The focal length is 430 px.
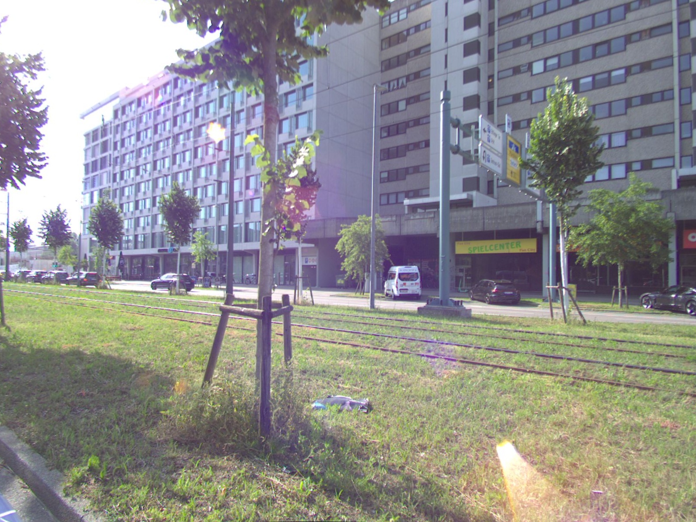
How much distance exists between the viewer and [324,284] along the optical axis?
46328 mm

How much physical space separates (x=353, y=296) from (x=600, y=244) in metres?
17.6

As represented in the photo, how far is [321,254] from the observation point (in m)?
46.1

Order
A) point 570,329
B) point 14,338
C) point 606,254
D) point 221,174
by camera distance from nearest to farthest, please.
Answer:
point 14,338 < point 570,329 < point 606,254 < point 221,174

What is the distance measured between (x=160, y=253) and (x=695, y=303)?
61.9m

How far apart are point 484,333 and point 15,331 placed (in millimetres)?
10526

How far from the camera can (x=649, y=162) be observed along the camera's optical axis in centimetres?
3873

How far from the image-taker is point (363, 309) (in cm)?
1723

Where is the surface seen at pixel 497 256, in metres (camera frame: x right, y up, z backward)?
(13.36, 0.39, -40.07)

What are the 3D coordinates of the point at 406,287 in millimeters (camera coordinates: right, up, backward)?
(3964, -1779, -30376)

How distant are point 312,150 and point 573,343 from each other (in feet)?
25.2

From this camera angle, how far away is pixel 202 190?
191ft

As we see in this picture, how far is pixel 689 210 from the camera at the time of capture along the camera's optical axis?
87.3ft

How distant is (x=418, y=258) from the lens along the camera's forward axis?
4471 centimetres

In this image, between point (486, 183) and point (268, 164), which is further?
point (486, 183)

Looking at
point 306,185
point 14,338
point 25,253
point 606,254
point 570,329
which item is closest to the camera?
point 14,338

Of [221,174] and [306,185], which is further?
[221,174]

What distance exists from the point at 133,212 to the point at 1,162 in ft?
219

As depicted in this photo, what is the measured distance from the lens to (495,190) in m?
46.3

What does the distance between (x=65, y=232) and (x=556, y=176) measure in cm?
3910

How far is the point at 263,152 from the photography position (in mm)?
3401

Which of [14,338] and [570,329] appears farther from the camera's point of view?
[570,329]

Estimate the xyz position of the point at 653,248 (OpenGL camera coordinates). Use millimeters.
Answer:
(15303, 626, -23070)
